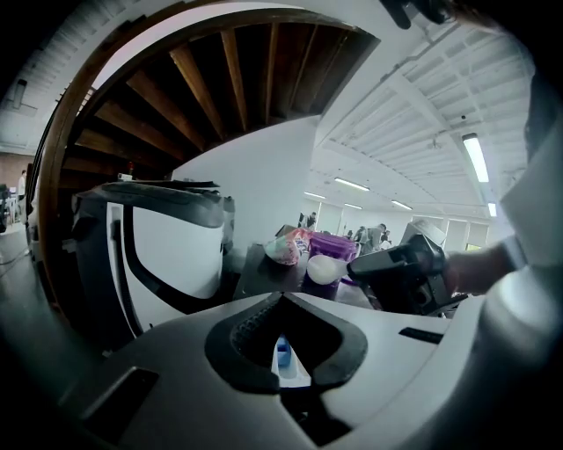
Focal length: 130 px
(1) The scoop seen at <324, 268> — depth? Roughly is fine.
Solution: 18 cm.
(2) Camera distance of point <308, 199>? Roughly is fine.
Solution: 444 cm.
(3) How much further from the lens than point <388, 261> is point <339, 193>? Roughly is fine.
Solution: 403 cm.
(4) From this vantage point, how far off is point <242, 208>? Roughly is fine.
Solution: 162 cm.
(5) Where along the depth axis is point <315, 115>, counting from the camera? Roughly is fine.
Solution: 148 cm.
